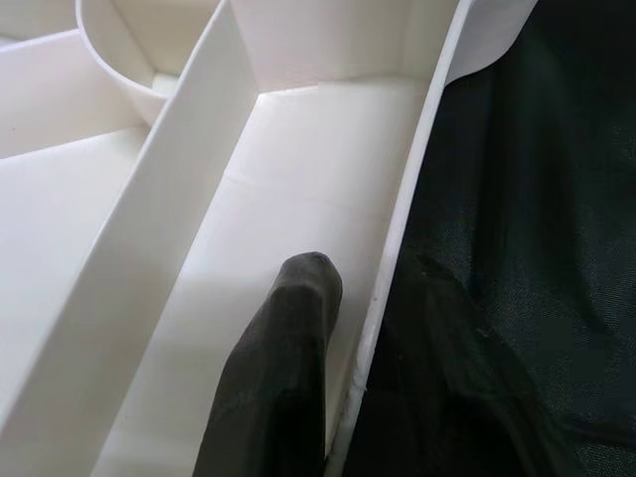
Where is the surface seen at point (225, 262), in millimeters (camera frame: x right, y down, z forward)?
(-36, 8, 142)

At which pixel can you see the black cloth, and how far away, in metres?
(517,218), 0.121 metres

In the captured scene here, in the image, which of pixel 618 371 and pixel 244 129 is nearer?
pixel 618 371

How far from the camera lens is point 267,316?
0.227 ft

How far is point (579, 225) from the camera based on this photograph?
11.9 cm

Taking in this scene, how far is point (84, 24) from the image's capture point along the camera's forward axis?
141 millimetres

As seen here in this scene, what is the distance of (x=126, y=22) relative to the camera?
15.3 cm

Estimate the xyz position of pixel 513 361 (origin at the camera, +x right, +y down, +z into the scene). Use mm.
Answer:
(29, 19, 62)

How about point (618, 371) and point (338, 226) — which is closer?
point (618, 371)

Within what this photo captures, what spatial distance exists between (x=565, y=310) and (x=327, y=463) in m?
0.079

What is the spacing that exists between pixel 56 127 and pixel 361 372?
183 mm

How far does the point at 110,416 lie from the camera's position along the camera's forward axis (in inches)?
4.76

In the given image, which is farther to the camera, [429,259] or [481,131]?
[481,131]

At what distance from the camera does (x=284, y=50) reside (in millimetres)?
159

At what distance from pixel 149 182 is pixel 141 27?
8.3 cm

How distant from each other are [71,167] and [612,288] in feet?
0.700

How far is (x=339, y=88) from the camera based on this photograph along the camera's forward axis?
0.555ft

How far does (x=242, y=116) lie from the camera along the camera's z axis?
0.167 meters
